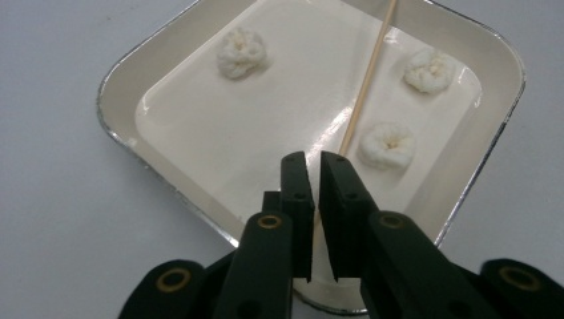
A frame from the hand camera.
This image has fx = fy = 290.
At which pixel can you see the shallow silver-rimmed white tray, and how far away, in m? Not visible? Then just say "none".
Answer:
<125, 133>, 0.126 m
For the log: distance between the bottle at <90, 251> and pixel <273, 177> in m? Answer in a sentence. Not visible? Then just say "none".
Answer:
none
